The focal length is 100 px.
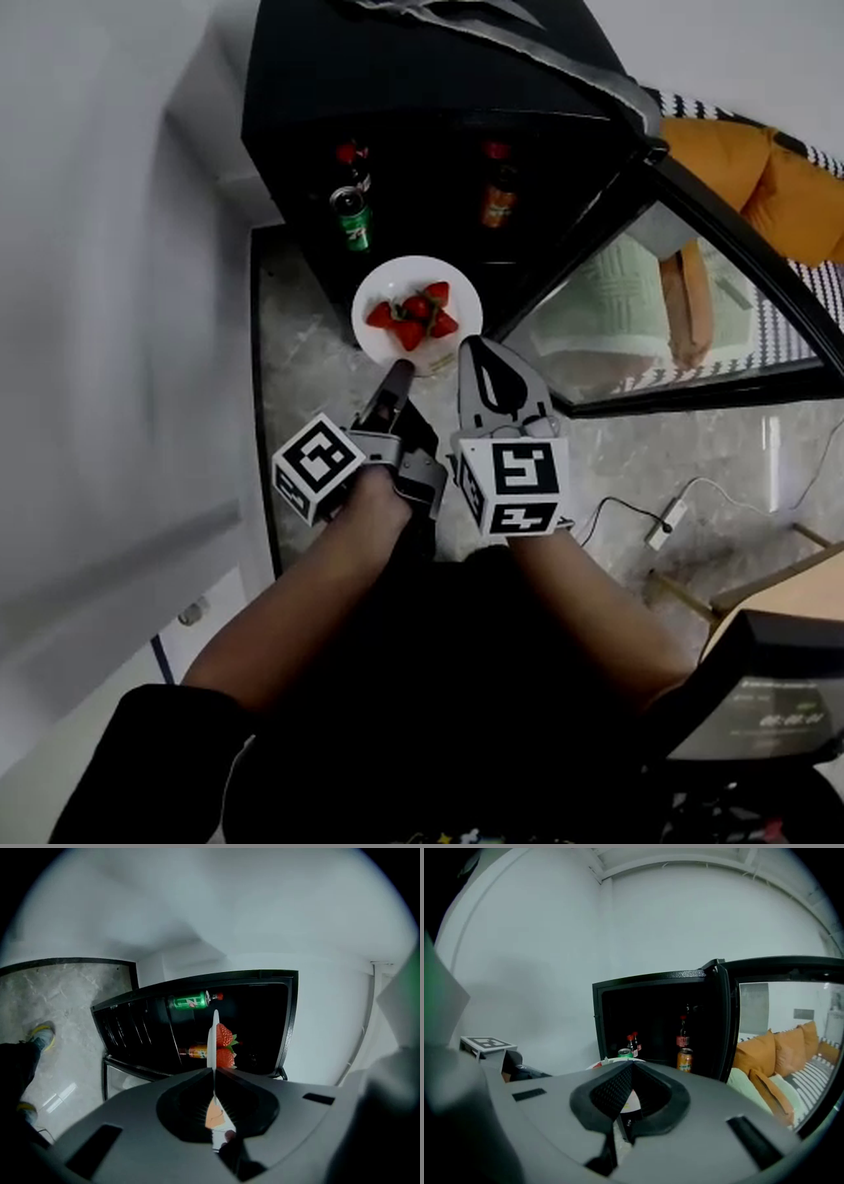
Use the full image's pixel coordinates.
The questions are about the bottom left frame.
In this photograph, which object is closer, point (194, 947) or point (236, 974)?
point (236, 974)

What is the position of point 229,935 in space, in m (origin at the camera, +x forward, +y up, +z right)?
(0.493, 0.493, 0.110)

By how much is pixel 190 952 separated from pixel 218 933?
0.23 metres

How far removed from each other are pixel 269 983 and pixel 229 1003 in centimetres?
24.8

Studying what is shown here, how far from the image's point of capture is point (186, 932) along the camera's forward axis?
1.456ft

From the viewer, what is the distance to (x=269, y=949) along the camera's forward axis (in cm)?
49.9

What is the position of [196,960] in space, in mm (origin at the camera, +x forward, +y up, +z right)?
(617, 382, -99)

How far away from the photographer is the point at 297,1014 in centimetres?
58.5

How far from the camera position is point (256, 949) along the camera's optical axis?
20.32 inches

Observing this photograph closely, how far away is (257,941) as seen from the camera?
0.49 m

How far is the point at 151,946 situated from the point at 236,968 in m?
0.59

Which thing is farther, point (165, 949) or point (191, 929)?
point (165, 949)

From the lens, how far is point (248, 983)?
219 mm

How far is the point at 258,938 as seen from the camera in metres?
0.48

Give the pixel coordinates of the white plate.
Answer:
[215,1031]

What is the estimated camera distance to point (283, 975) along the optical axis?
0.657 feet

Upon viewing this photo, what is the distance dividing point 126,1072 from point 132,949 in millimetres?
767

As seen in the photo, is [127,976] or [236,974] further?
[127,976]
